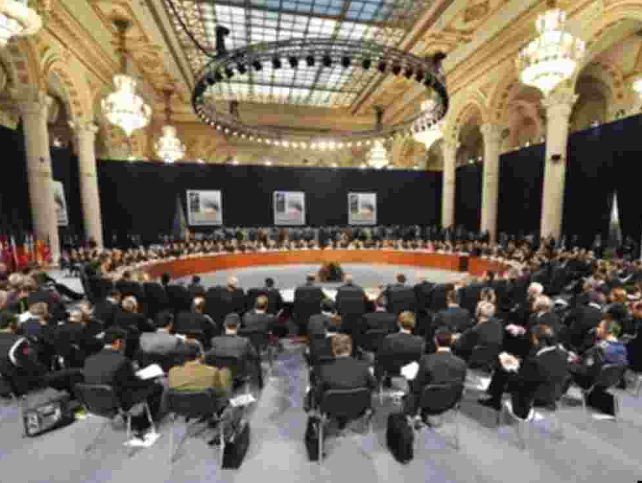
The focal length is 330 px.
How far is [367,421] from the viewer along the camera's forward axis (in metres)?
3.43

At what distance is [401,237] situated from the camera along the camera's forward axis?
53.3 ft

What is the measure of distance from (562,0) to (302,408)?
40.1 ft

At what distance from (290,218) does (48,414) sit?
15025mm

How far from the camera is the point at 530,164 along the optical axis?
518 inches

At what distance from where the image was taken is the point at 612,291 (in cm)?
511

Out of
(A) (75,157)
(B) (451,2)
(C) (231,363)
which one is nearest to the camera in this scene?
(C) (231,363)

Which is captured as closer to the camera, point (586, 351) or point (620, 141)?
point (586, 351)

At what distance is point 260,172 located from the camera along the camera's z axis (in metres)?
17.4

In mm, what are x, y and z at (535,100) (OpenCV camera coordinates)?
(9817, -6413, 15056)

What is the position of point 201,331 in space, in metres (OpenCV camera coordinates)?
(-1.71, 1.27, 4.71)

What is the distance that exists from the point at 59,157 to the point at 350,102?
13.9 metres

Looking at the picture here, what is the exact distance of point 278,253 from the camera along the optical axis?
13.7 metres

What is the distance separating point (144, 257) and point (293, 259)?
558 centimetres

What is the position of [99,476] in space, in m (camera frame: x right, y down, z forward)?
(-1.81, 1.92, 2.70)

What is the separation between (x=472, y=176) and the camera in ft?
54.6

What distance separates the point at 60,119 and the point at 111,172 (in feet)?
11.9

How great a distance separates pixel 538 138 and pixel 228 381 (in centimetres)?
1822

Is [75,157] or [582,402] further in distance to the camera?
[75,157]

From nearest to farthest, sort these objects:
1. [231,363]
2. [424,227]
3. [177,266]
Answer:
1. [231,363]
2. [177,266]
3. [424,227]

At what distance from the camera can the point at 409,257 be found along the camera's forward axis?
45.4ft

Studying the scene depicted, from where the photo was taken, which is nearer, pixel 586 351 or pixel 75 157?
pixel 586 351

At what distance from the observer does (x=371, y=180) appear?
737 inches
